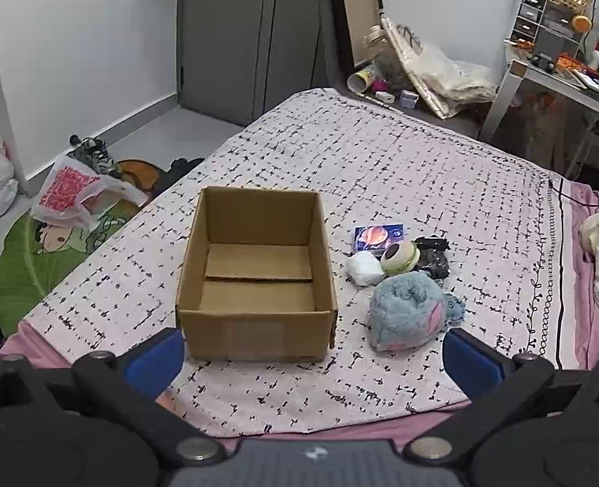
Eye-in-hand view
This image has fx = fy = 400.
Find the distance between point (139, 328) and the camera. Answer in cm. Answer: ~43.2 cm
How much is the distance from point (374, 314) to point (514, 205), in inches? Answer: ~17.0 in
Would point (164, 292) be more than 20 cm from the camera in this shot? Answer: yes
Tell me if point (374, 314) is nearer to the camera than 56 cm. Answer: yes
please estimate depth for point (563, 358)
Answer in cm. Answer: ~44.6 cm
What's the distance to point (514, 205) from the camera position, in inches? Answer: ~26.6 in
